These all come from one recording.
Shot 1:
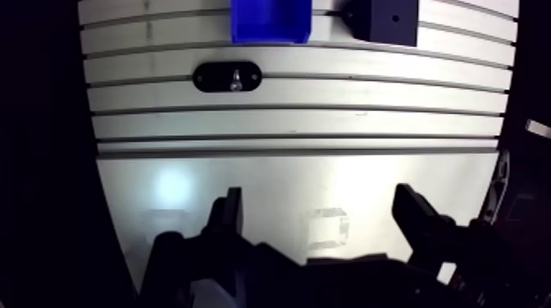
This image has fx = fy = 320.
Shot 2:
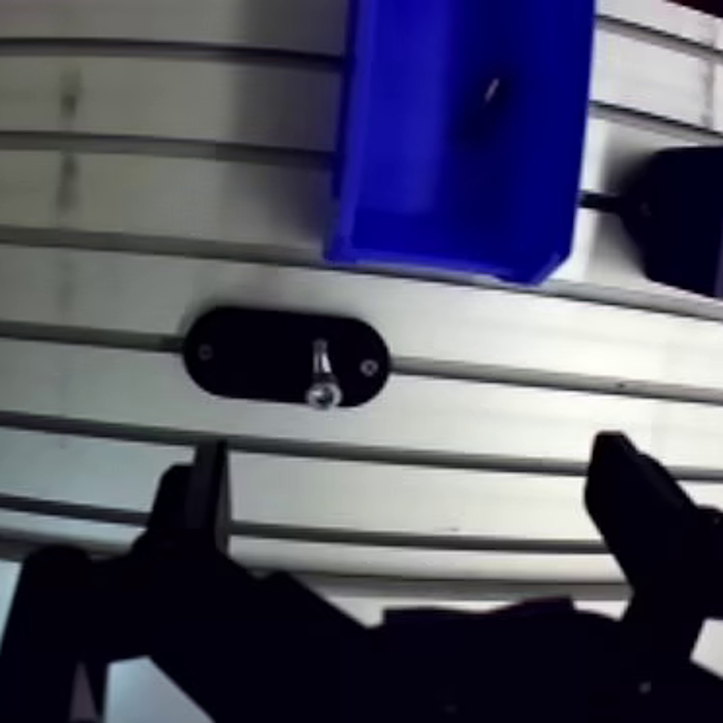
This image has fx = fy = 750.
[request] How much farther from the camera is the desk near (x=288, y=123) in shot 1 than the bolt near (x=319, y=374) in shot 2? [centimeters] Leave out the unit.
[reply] 16.3
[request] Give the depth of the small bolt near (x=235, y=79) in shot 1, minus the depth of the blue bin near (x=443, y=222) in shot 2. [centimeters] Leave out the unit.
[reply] 7.1
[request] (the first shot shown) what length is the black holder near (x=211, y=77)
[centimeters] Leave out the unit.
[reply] 10.5
